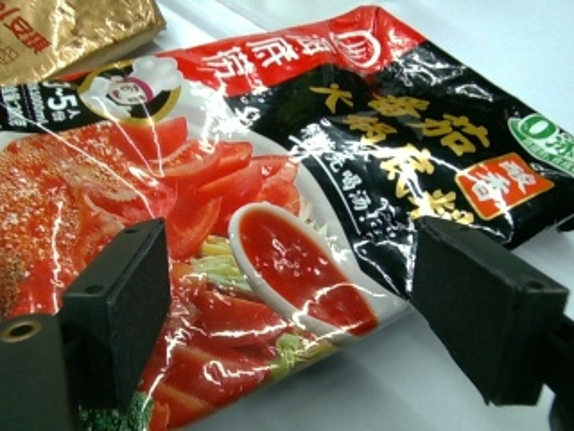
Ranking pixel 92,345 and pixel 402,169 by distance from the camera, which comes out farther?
Pixel 402,169.
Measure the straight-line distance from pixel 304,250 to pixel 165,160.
5.6 cm.
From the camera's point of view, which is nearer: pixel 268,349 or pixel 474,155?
Pixel 268,349.
